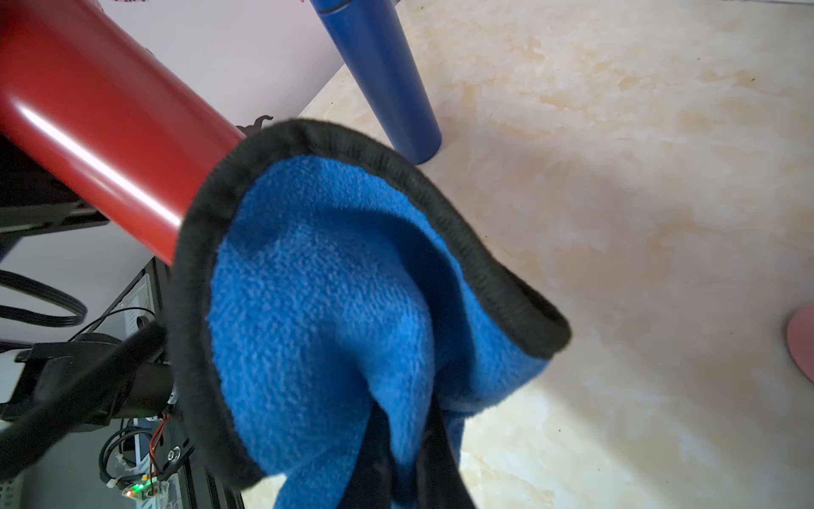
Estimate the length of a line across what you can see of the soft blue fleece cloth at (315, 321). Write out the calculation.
Actual span ≈ 6.6 cm
Opposite edges: (233, 222), (419, 444)
Apparent span = √((419 - 233)² + (444 - 222)²) = 290 px
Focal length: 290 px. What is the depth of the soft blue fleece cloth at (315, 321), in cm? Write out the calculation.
Distance from the camera = focal length × actual span / apparent span = 290 × 6.6 / 290 = 6.6 cm
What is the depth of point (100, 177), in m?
0.106
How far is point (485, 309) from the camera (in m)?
0.072
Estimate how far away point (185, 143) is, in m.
0.112
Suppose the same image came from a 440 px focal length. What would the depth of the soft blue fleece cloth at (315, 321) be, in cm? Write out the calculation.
Distance from the camera = focal length × actual span / apparent span = 440 × 6.6 / 290 = 10.0 cm
